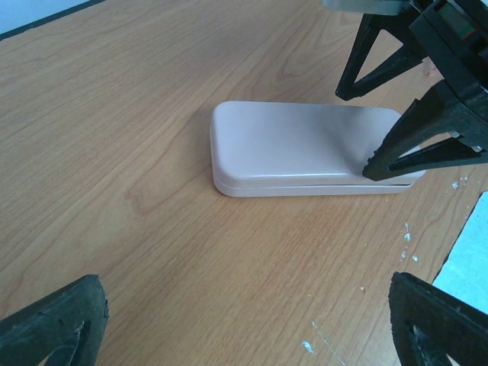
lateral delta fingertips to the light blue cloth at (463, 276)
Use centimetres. 16.1 cm to the right
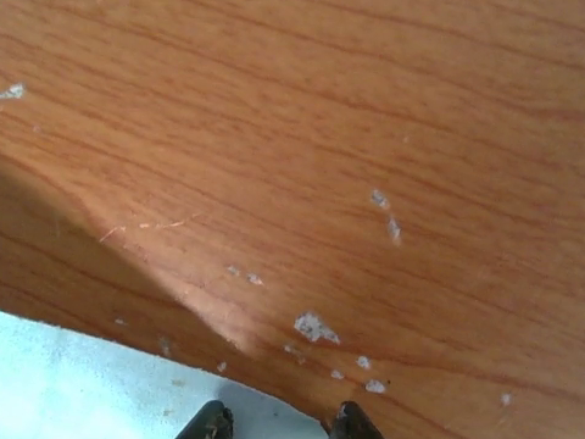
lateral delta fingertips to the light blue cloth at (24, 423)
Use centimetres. 6.1 cm to the left
